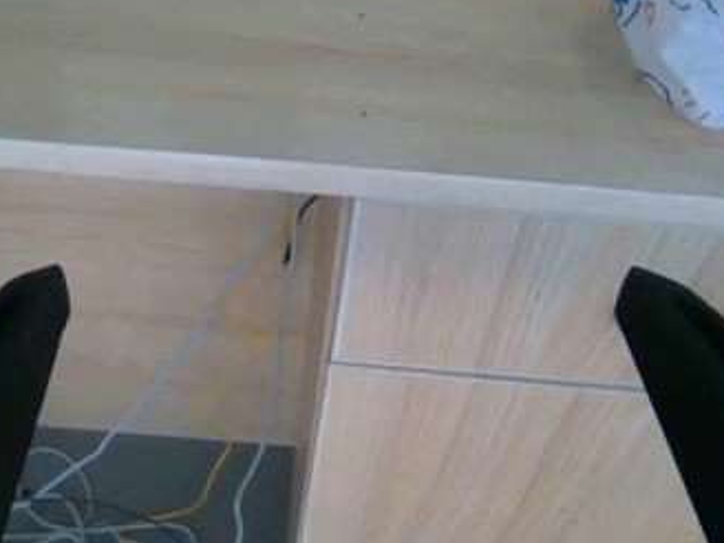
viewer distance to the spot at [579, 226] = 38.6 centimeters
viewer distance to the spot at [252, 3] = 49.5 centimeters
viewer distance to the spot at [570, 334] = 43.9 centimeters
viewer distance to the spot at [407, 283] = 40.9 centimeters
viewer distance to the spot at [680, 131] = 42.5 centimeters
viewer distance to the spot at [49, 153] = 34.6 centimeters
